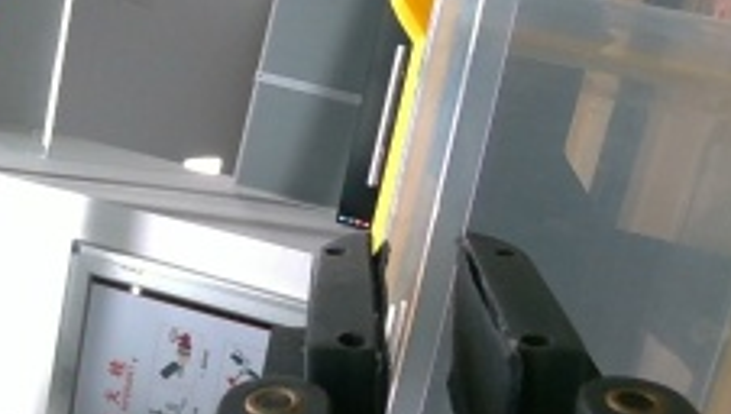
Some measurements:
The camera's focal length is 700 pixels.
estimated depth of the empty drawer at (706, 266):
0.4 feet
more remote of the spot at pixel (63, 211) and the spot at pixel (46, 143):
the spot at pixel (46, 143)
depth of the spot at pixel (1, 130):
6.6 feet
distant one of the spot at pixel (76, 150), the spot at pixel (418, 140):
the spot at pixel (76, 150)
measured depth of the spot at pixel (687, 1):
0.5 feet
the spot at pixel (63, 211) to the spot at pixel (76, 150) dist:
2.0 feet
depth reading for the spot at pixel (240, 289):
4.6 feet
